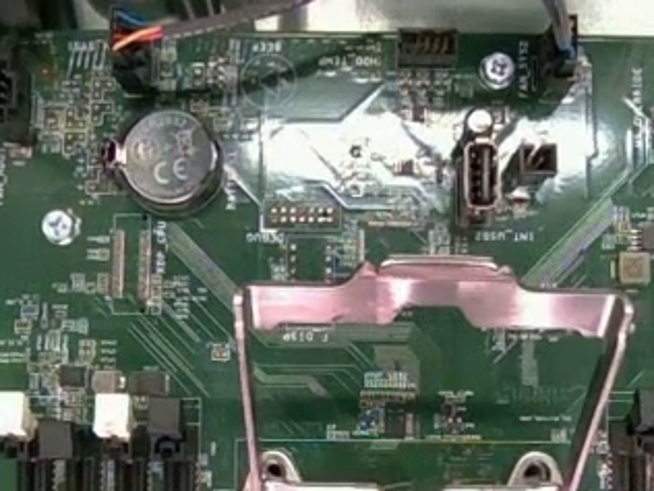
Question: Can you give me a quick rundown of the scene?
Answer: It's a top-down view of a circuit board with a round coin cell battery at the upper left and an upright USB port at the upper right. A shiny metal bracket or lever frame sits over the lower middle, and there are cables plugged in along the top edge. Slot connectors with latches are partly visible in the bottom corners.

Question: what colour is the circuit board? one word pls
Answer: Green

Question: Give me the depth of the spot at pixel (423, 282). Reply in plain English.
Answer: The scene depth at the spot at pixel (423, 282) is 12.0cm.

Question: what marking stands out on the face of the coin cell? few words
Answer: A CE mark

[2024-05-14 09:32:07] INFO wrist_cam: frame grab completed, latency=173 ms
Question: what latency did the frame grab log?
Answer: The frame grab logged a latency of 173 ms.

